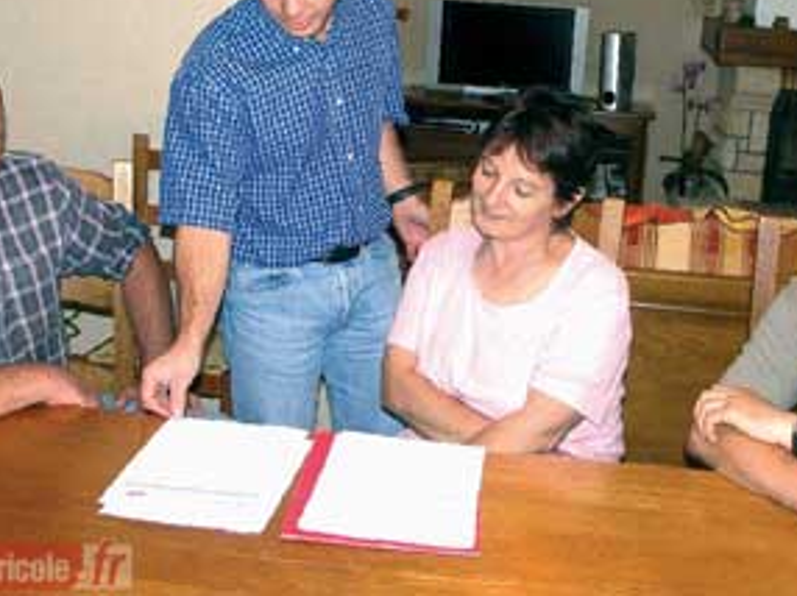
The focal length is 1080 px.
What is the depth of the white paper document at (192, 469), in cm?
123.4
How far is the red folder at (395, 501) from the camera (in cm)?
116.2
